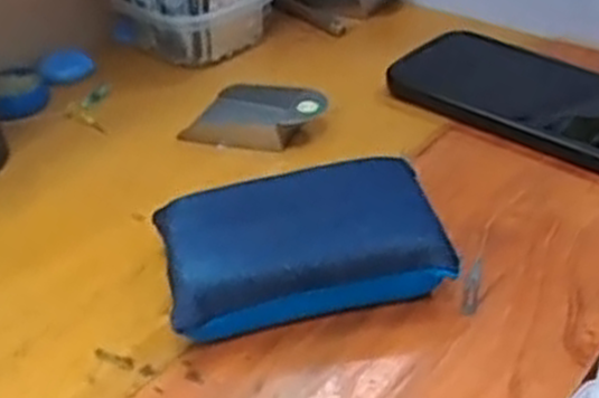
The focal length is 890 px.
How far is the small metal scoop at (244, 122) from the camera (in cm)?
48.0
